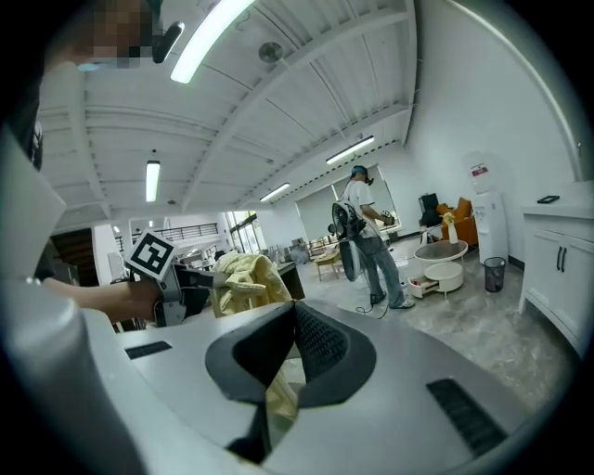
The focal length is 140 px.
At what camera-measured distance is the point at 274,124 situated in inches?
74.51

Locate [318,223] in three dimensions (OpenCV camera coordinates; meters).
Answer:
(0.739, -0.432, 4.817)

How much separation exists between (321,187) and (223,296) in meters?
4.769

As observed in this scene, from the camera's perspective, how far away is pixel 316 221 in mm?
4851

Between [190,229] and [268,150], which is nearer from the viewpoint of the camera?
[268,150]

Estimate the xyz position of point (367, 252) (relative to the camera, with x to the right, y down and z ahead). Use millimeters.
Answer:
(684, 170, 1293)

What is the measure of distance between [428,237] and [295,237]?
12.682 feet

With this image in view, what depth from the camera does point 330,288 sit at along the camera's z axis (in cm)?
234.2

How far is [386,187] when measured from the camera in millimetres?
3593

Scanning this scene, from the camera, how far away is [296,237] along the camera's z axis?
4991mm

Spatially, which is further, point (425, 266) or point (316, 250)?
point (316, 250)

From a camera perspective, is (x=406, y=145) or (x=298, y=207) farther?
(x=298, y=207)

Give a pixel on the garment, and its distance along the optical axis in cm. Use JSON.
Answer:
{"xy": [244, 277], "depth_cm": 23.4}

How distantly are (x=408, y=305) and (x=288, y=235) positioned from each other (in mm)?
4293

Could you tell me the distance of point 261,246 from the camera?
194.06 inches

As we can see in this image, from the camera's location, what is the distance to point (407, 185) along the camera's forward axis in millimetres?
3199

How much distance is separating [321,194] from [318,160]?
1302 millimetres

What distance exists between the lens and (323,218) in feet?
15.432
